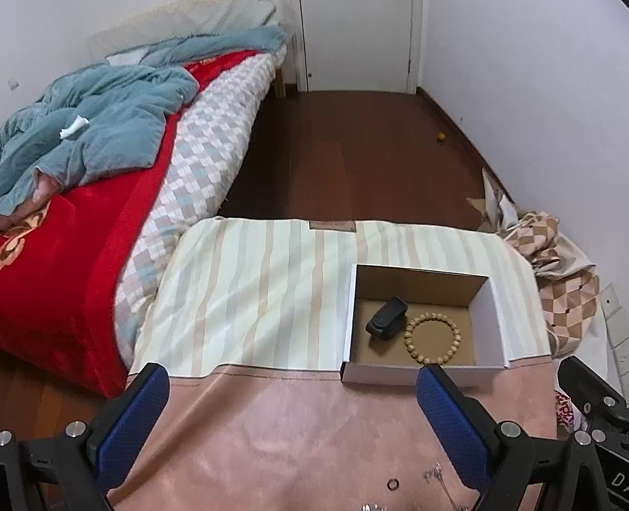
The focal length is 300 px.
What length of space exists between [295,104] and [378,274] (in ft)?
6.316

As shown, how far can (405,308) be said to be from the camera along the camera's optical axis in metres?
0.336

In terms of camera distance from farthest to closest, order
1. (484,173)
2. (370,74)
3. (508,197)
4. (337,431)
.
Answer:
1. (370,74)
2. (508,197)
3. (484,173)
4. (337,431)

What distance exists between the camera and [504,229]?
33.36 inches

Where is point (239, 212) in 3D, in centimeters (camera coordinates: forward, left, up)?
(119.9, 30.5, 18.0)

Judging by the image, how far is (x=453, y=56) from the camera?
4.563 ft

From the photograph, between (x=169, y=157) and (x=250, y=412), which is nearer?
(x=250, y=412)

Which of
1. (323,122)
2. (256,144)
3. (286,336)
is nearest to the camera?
(286,336)

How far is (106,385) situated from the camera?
1.390 feet

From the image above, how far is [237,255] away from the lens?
0.447 metres

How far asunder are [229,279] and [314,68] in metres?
2.146

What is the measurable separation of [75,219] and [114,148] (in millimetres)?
188

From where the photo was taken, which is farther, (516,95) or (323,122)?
(323,122)

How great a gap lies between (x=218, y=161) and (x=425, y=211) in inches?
34.47

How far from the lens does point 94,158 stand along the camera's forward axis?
0.527 m

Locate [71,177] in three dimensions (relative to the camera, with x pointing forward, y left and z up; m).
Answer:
(0.539, 0.585, 0.206)

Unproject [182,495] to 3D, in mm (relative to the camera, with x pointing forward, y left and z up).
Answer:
(228, 142, -264)

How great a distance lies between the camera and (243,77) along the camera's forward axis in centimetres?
102.6

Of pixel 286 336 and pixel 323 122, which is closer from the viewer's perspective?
pixel 286 336

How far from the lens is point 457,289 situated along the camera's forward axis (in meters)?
0.356

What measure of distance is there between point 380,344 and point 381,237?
0.581ft

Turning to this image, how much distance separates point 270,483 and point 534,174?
1304 millimetres

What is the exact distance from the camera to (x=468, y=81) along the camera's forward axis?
1.325m
